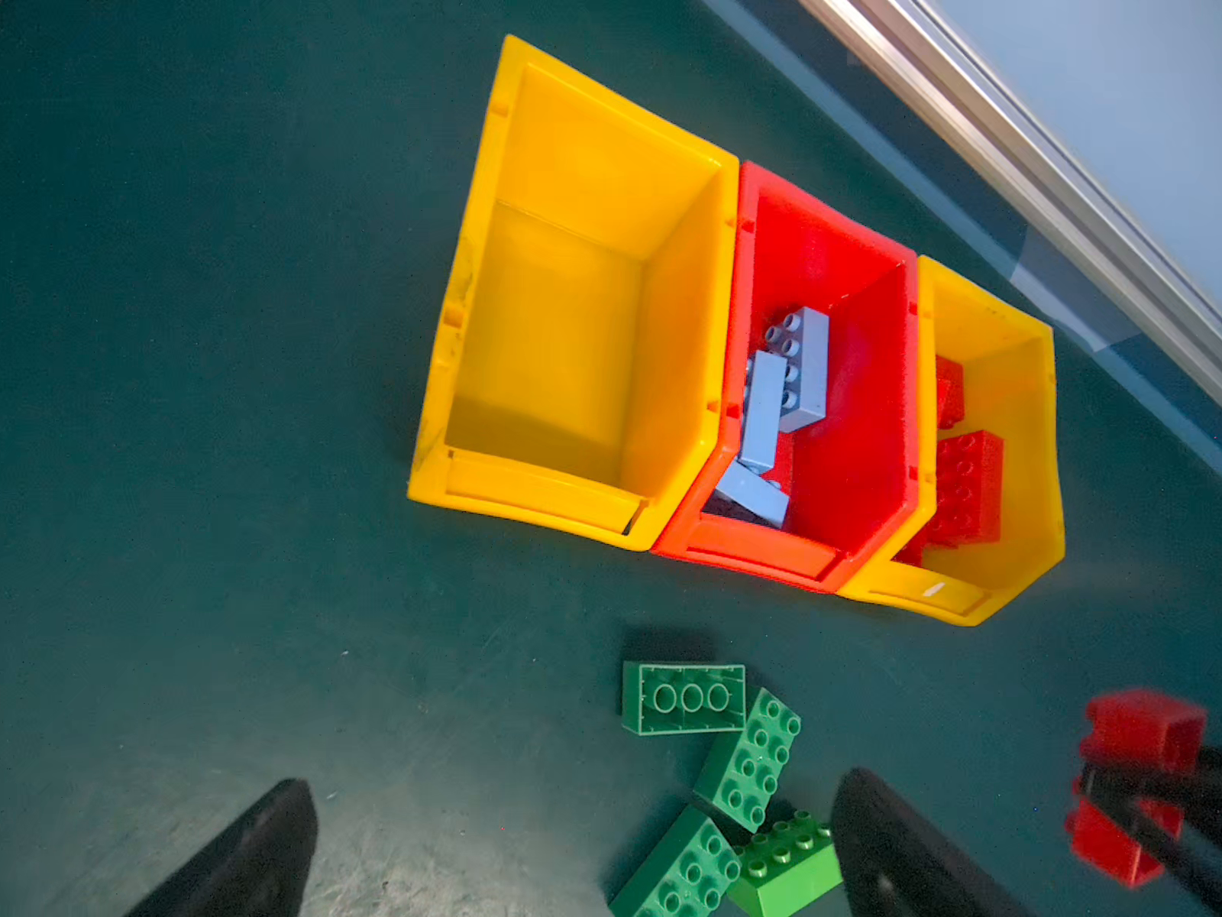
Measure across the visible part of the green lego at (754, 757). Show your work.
Actual size ≈ 3.7 cm
Edges: (717, 739), (780, 770)
Size in pixels = √((780 - 717)² + (770 - 739)²) = 70 px
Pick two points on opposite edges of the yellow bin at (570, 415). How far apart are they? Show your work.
Actual size ≈ 12.3 cm
Edges: (453, 266), (726, 328)
Size in pixels = √((726 - 453)² + (328 - 266)²) = 280 px
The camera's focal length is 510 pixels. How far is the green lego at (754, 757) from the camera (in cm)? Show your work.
Distance = focal length · actual size / size in pixels = 510 · 3.7 / 70 = 27.0 cm
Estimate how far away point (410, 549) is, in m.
0.248
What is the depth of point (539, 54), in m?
0.227
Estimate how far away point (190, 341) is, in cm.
22.9
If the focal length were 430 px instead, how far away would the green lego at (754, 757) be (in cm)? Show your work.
Distance = focal length · actual size / size in pixels = 430 · 3.7 / 70 = 22.7 cm
